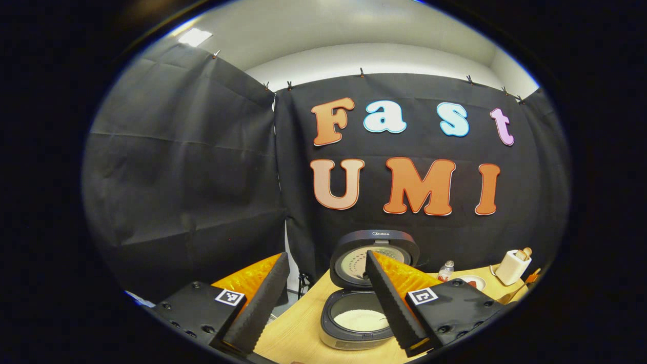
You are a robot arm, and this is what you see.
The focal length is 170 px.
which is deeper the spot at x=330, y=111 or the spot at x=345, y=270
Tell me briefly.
I think the spot at x=330, y=111.
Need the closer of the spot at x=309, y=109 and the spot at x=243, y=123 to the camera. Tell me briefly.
It's the spot at x=243, y=123.
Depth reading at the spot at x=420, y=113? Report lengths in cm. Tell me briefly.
Around 71.9 centimeters.
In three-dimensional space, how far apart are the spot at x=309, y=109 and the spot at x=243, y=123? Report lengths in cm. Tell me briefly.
Straight line: 44.9 centimeters.
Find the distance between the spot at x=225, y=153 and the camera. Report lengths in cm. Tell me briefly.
Close to 71.1 centimeters.
